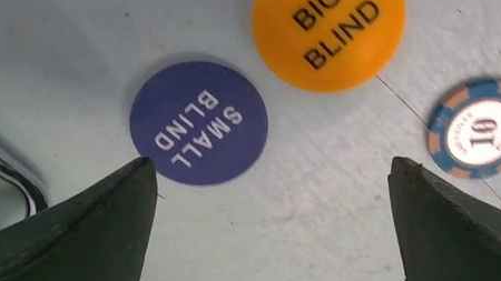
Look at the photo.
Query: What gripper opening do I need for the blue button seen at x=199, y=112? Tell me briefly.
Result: Just about 4.8 centimetres.
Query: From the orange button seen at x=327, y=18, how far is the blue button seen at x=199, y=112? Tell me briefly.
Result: Just about 5.4 centimetres.
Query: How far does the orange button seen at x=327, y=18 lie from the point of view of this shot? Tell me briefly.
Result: The orange button seen at x=327, y=18 sits about 15.2 centimetres away.
